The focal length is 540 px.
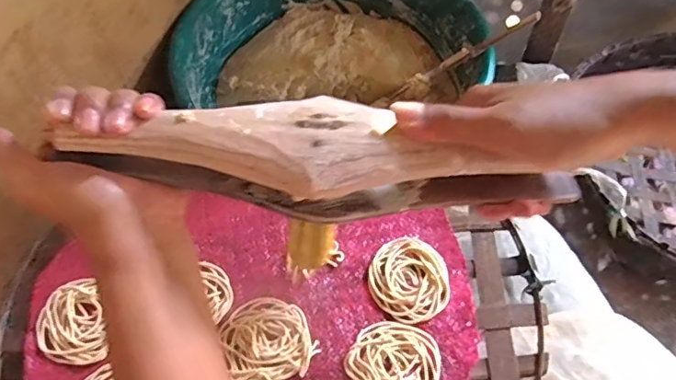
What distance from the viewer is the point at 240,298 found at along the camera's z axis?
0.44 metres

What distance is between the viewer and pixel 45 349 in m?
0.41

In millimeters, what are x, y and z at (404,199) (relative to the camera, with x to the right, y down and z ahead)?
(41, 6, 334)

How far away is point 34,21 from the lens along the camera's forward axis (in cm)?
52.9

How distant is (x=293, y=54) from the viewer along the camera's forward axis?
0.81 meters

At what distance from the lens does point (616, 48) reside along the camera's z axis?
85.6 cm

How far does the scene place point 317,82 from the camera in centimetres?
79.8

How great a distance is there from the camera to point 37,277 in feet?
1.45

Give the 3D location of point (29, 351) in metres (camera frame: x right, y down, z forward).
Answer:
(-0.241, 0.127, 0.408)

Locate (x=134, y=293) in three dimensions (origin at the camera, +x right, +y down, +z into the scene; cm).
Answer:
(-11.1, 5.6, 28.8)

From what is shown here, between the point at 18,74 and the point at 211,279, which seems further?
the point at 18,74

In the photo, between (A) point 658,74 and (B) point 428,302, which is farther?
(B) point 428,302

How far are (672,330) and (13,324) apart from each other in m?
0.73

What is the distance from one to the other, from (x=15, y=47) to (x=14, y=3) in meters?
0.04

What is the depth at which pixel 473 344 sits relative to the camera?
0.42 meters

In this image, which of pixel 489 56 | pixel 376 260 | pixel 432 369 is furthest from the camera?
pixel 489 56

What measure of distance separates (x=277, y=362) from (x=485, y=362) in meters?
0.16

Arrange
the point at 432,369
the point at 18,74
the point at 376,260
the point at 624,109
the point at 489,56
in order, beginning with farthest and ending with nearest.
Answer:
the point at 489,56 > the point at 18,74 > the point at 376,260 > the point at 432,369 > the point at 624,109

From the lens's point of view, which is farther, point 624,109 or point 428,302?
point 428,302

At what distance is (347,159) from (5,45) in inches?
16.61

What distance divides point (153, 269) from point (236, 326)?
0.14m

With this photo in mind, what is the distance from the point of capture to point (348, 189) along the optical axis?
0.971 feet

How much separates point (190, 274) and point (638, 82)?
26.6 centimetres
